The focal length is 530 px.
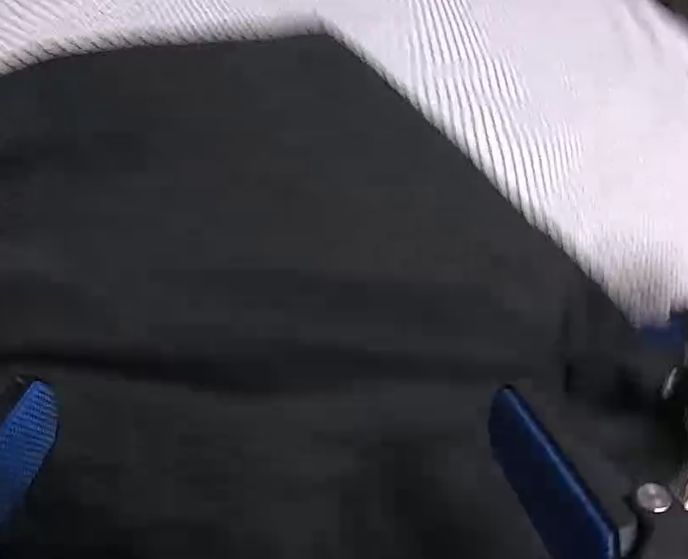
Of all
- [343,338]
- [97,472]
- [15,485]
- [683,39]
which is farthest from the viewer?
[683,39]

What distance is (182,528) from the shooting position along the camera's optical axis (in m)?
0.128

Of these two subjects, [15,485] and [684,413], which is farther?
[684,413]

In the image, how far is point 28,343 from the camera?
0.142 metres

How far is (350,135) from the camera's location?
0.796ft

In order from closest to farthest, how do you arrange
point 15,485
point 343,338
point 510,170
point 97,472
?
point 15,485 < point 97,472 < point 343,338 < point 510,170

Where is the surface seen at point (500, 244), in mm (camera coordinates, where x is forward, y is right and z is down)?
(233, 71, -15)

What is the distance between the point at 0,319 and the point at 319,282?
0.361 feet

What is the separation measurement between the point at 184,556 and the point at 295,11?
334 millimetres

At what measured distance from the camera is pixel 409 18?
1.249 ft

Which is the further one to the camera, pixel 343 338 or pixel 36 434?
pixel 343 338

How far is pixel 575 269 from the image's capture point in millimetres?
243

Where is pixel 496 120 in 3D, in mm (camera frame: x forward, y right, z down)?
(323, 100, -100)

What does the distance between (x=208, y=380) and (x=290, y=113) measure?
13.8 cm

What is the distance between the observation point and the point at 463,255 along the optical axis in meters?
0.220

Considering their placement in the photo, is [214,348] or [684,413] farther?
[684,413]

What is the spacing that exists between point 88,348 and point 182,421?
0.121 feet

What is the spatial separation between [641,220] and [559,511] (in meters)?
0.289

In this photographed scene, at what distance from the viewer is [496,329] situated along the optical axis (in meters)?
0.205

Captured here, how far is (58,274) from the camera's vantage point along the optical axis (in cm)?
15.8

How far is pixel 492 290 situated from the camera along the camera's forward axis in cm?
21.5

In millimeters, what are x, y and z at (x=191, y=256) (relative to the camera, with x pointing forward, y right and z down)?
(178, -52, -8)

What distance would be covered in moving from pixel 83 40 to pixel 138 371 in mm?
208
